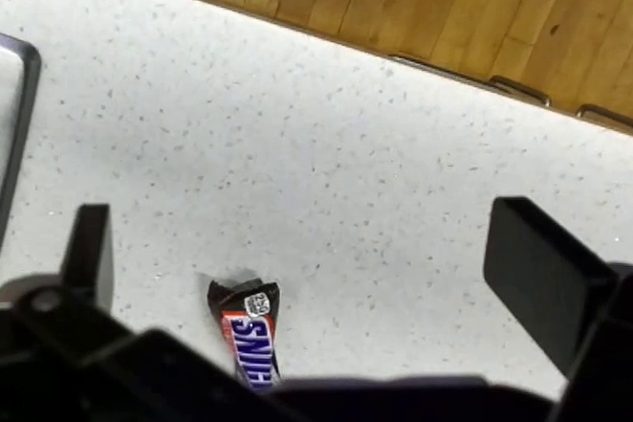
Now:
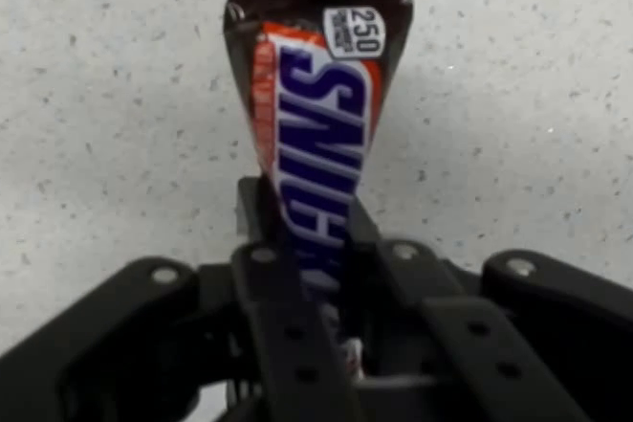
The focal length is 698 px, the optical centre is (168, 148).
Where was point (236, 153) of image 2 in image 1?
hidden
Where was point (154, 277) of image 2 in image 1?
on the gripper
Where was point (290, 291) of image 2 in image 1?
on the gripper
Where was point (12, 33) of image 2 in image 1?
hidden
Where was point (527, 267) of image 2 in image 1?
on the gripper
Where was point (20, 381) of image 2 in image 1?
on the gripper
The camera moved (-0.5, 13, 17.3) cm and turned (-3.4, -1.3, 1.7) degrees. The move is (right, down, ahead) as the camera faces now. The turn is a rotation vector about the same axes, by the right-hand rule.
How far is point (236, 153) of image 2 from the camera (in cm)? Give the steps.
Match in image 1: hidden, so can't triangulate
Depth ≈ 23.8 cm
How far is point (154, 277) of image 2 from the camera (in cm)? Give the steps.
Match in image 1: it moves with the camera, so can't triangulate
Depth ≈ 12.1 cm
